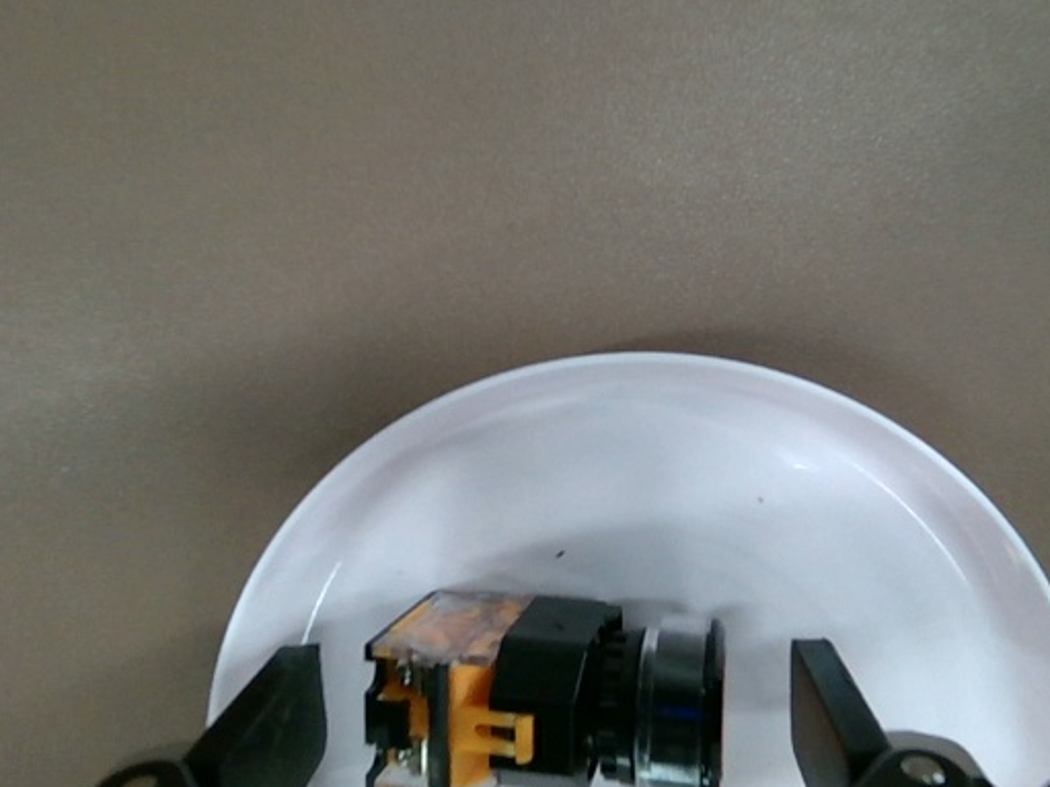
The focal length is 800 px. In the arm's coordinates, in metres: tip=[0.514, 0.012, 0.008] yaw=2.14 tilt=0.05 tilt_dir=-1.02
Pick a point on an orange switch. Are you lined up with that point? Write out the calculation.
Orange switch: pixel (545, 701)
Where the gripper would land: (556, 656)
Offset right in the picture ≈ -0.001 m
Offset up in the picture ≈ 0.001 m
Picture right, in the arm's axes = (cos(yaw), sin(yaw)) = (cos(2.14), sin(2.14)) = (-0.539, 0.842)
Picture up, in the arm's axes = (-sin(yaw), cos(yaw)) = (-0.842, -0.539)
Move = offset right × picture right + offset up × picture up = -0.001 × (-0.539, 0.842) + 0.001 × (-0.842, -0.539) = (0.000, -0.001) m
Goal = tip + move = (0.514, 0.012) + (0.000, -0.001) = (0.514, 0.011) m
Length of the move = √(0.000² + (-0.001)²) = 0.001 m
Lined up (within 0.02 m)? 0.001 < 0.02, so yes
